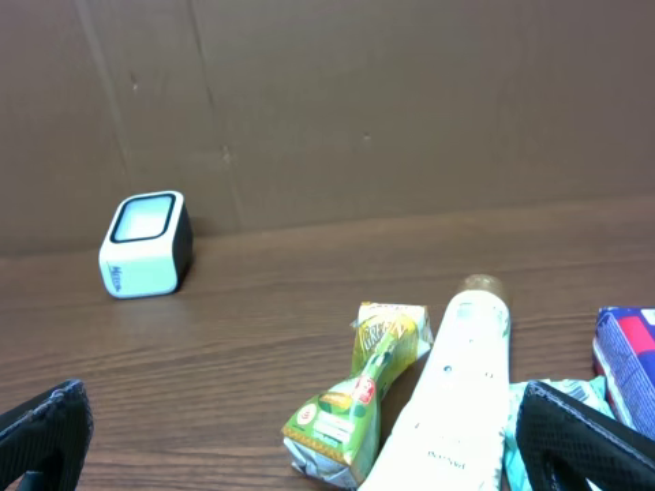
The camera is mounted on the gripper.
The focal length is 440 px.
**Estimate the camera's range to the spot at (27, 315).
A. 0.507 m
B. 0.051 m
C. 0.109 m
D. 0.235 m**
A.

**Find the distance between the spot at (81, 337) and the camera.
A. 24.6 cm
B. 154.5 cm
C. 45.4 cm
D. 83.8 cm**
C.

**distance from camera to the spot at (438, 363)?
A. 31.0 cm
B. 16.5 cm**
A.

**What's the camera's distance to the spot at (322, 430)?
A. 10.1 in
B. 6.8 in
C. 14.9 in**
A.

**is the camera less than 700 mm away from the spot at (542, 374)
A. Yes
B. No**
A.

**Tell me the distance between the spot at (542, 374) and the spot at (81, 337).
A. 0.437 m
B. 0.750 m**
A.

